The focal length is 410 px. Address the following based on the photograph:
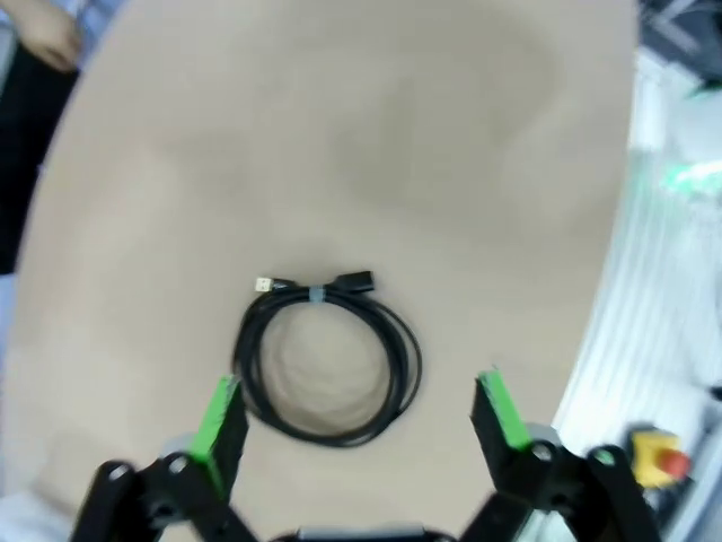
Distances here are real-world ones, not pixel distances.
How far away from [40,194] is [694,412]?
0.998m

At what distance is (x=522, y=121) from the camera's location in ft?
1.159

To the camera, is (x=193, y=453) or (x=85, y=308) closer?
(x=193, y=453)

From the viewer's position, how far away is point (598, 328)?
502 mm

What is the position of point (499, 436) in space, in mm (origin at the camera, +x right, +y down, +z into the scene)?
(39, 45, 106)

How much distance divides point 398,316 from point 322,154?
0.159 meters

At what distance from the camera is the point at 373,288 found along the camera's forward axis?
0.343 m

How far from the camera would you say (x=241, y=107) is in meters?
0.351

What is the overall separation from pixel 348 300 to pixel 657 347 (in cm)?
49.9

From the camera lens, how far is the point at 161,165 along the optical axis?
350 millimetres

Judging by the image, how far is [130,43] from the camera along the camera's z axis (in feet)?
1.144

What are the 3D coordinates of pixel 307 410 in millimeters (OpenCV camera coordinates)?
(-48, 118, 353)

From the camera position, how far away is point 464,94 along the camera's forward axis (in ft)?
1.158

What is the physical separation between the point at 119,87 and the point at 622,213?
0.662m

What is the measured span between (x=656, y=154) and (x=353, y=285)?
530 millimetres

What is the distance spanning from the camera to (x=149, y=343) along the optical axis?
0.352 meters

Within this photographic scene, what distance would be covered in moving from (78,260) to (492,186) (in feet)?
1.360

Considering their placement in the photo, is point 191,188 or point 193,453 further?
point 191,188

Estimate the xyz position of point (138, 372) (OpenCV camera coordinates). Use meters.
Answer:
(-0.217, 0.091, 0.352)

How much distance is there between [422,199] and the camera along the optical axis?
35.3 cm

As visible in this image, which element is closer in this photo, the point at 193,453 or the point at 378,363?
the point at 193,453
